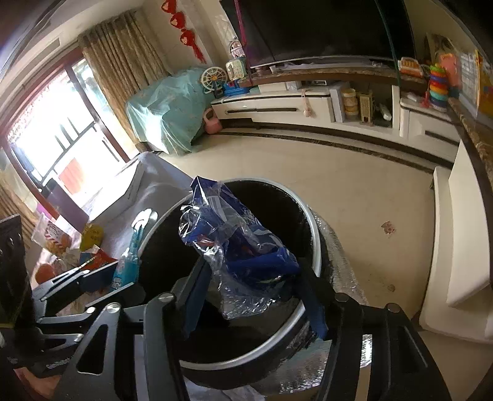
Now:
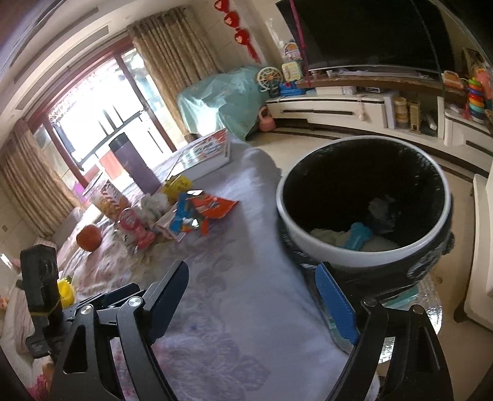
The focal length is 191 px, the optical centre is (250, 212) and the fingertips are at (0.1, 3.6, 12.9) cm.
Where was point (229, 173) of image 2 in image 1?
[127, 219]
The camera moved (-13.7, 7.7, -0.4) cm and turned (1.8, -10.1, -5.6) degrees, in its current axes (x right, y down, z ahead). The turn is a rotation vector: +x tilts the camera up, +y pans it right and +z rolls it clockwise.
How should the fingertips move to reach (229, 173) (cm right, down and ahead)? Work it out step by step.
In image 1: (127, 219)
Lens distortion: too large to triangulate
Depth ≈ 35.4 cm
Right of the camera ≈ -4.0 cm
Down from the camera ≈ -7.4 cm
From the fingertips = (right, down, depth) − fingertips = (-4.0, -7.4, 35.4) − (0.1, 3.6, 12.9) = (-4.1, -11.0, 22.5) cm
Is that point where the fingertips would close? no
